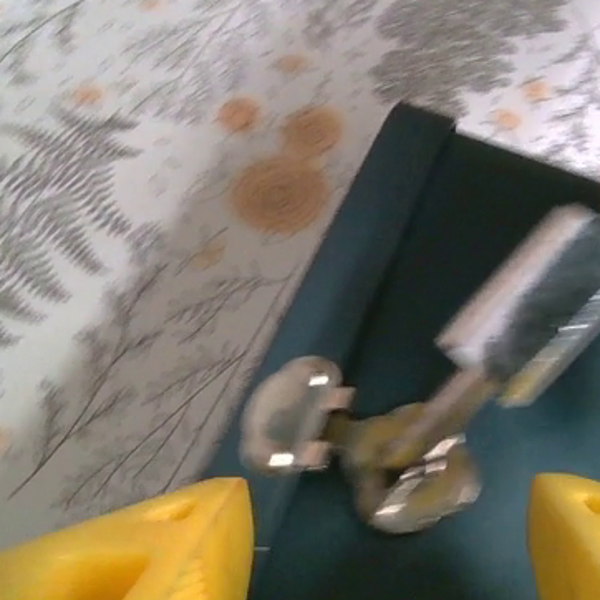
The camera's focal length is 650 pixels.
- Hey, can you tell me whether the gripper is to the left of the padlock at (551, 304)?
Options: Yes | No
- Yes
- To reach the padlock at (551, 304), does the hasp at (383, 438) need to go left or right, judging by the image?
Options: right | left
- right
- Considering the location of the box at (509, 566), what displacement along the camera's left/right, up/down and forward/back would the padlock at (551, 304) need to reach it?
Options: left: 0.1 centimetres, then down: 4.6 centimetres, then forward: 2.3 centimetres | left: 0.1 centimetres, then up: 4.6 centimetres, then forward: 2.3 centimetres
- left: 0.1 centimetres, then down: 4.6 centimetres, then forward: 2.3 centimetres
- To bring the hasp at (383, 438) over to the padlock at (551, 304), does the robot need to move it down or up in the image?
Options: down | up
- up
